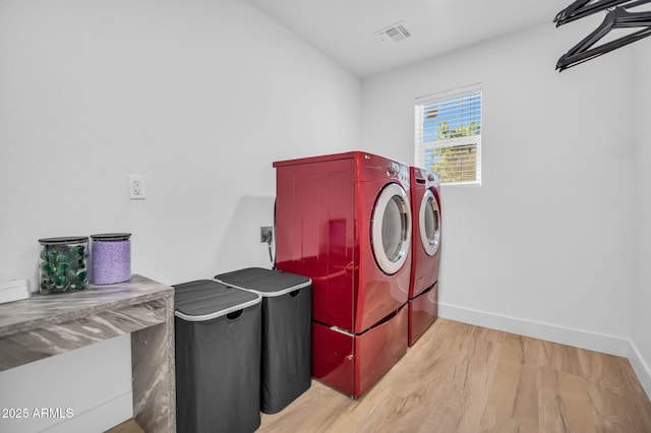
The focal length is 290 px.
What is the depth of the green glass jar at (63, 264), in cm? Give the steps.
Edge pixels: (63, 236), (62, 292)
Physical size ≈ 21.7 cm
Size in the image = sqrt((63 - 62)^2 + (292 - 236)^2) = 56 px
Depth = focal length * physical size / size in the image = 290 * 21.7 / 56 = 112.4 cm
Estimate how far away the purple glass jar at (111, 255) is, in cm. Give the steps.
Edge pixels: (111, 233), (111, 284)
Physical size ≈ 22.1 cm
Size in the image = 284 - 233 = 51 px
Depth = focal length * physical size / size in the image = 290 * 22.1 / 51 = 125.7 cm
